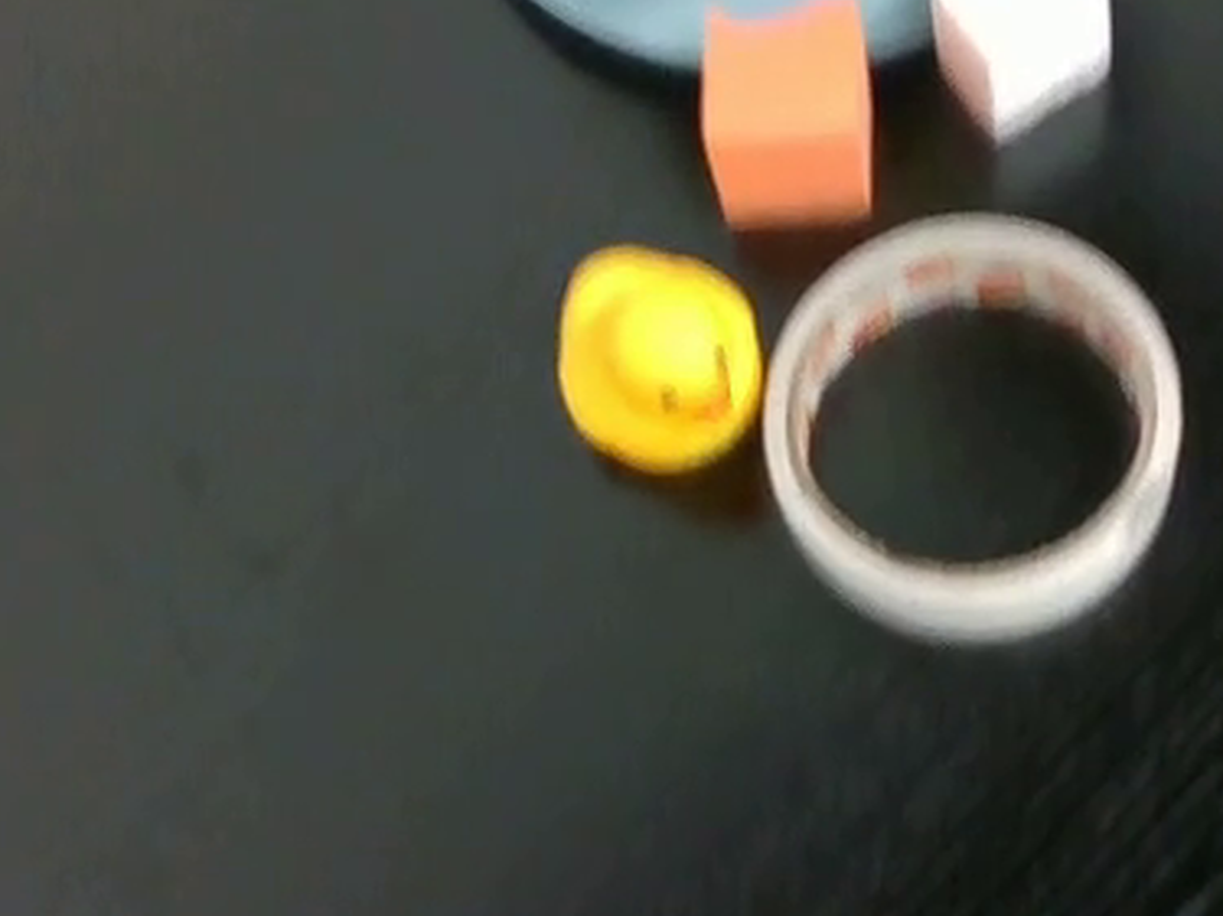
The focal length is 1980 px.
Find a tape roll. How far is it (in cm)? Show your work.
Position in the image: (940, 262)
Opposite edges: (764, 428), (1182, 428)
Size in pixels = 1182 - 764 = 418 px
True size ~ 9.4 cm
Distance from the camera = focal length * true size / size in pixels = 1980 * 9.4 / 418 = 44.5 cm
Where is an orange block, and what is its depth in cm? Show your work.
Position in the image: (784, 83)
Opposite edges: (779, 17), (794, 222)
Size in pixels = sqrt((794 - 779)**2 + (222 - 17)**2) = 206 px
True size ~ 5.0 cm
Distance from the camera = focal length * true size / size in pixels = 1980 * 5.0 / 206 = 48.1 cm
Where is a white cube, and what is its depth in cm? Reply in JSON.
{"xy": [1022, 1], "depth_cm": 48.7}
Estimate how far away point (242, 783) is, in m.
0.44
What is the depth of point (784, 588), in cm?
45.2
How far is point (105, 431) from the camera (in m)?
0.49
